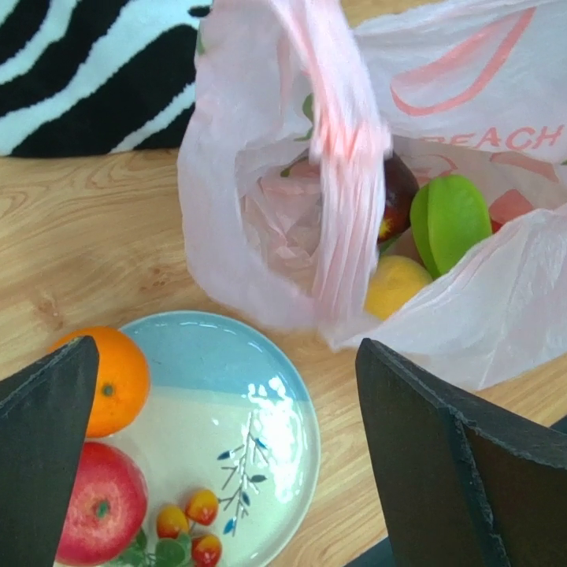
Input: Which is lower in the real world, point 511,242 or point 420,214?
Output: Point 420,214 is lower.
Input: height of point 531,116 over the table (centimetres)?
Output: Its height is 19.9 cm.
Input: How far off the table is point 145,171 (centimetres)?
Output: It's 0.0 cm up.
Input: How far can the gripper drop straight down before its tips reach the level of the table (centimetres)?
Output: I'd estimate 27.1 cm.
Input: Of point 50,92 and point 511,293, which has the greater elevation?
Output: Point 511,293 is higher.
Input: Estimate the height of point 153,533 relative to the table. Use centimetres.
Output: Its height is 1.8 cm.
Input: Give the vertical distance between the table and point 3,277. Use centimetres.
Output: It's 0.0 cm up.
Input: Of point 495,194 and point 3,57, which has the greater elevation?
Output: It's point 495,194.
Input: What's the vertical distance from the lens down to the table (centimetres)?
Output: It's 41.8 cm up.
